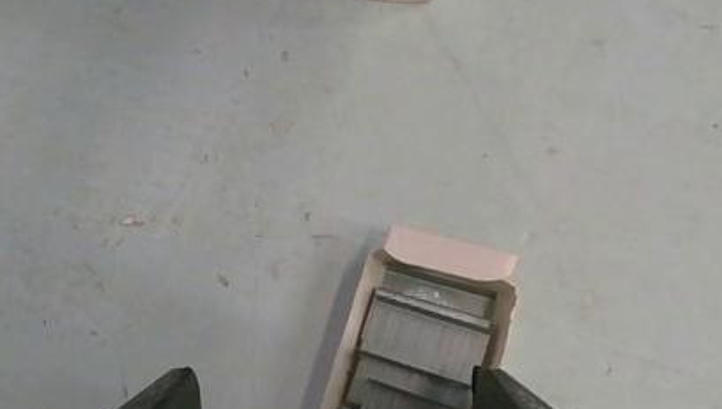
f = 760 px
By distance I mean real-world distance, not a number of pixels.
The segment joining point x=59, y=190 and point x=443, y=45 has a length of 104 millimeters.
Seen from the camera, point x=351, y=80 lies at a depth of 194 millimeters.
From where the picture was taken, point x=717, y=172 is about 175 millimeters away.
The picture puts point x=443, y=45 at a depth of 194 millimeters.
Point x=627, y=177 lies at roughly 178 millimeters from the camera.
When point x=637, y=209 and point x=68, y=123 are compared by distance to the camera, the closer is point x=637, y=209.
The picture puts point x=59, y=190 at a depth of 196 millimeters.
